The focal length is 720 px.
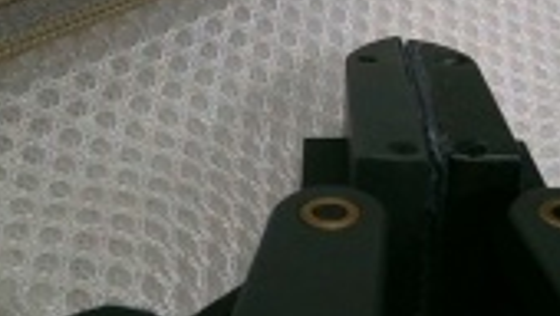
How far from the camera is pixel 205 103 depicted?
0.363 feet

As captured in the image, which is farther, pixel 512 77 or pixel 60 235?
pixel 512 77

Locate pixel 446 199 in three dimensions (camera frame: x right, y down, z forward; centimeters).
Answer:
(1.8, 0.4, 7.5)

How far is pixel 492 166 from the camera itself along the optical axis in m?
0.074

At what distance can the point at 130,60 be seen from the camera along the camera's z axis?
112 millimetres

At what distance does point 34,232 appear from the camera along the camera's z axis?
94 mm

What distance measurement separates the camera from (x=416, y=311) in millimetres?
79

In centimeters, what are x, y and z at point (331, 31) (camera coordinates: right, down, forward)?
(0.9, -2.1, 11.6)

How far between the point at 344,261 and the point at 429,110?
0.027m

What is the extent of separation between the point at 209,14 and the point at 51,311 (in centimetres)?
5.3

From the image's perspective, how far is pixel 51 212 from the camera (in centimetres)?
10.1

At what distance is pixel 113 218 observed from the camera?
9.8cm

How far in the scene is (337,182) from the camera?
0.085 meters

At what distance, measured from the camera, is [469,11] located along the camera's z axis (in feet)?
0.418

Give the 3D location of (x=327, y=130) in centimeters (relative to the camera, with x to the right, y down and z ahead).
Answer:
(0.7, -0.4, 10.3)

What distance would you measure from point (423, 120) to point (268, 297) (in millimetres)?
32

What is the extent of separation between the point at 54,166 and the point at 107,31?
23 mm

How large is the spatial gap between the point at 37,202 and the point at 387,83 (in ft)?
0.166
